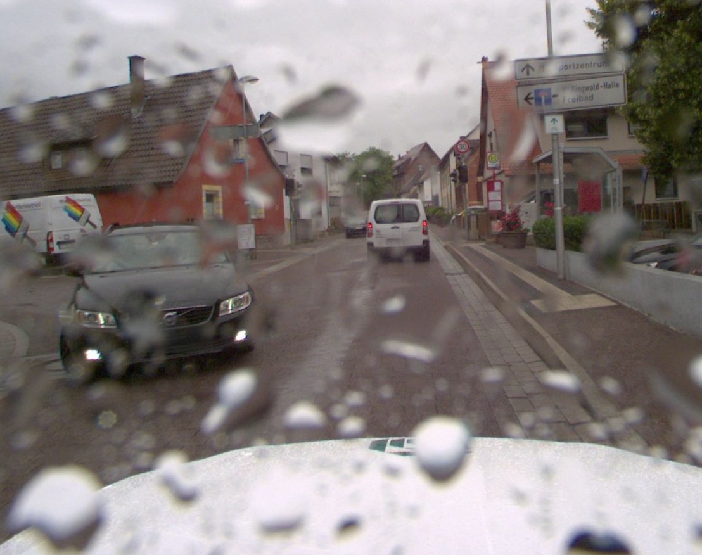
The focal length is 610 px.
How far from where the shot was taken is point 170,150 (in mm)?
24946

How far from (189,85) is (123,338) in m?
23.4

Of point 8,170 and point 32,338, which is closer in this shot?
point 32,338

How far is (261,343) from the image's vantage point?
6.63 metres

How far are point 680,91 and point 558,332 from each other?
9.01 m

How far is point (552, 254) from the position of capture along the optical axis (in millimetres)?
10911

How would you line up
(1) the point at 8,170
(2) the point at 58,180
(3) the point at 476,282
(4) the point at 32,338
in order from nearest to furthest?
(4) the point at 32,338 < (3) the point at 476,282 < (2) the point at 58,180 < (1) the point at 8,170

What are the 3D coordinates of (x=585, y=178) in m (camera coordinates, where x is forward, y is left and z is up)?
(13.73, -5.52, 2.26)

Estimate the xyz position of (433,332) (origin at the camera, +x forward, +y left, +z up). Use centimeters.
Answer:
(738, -102, -63)

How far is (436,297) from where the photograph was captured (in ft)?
33.9

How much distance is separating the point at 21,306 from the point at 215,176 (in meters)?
14.5

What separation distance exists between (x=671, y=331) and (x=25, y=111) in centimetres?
3375

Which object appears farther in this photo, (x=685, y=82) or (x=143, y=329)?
(x=685, y=82)

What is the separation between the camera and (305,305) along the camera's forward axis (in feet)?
32.7

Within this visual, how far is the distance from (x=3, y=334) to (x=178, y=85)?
20416mm

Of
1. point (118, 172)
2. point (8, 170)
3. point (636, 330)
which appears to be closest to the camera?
point (636, 330)

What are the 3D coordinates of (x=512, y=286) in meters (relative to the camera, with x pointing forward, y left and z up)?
(9.71, -2.62, -0.13)

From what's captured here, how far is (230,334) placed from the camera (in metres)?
6.41

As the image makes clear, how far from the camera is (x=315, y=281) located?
42.4 feet

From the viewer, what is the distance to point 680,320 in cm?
571

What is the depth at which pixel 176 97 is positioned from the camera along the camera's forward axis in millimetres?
27069

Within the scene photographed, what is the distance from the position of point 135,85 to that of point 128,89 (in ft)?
7.54
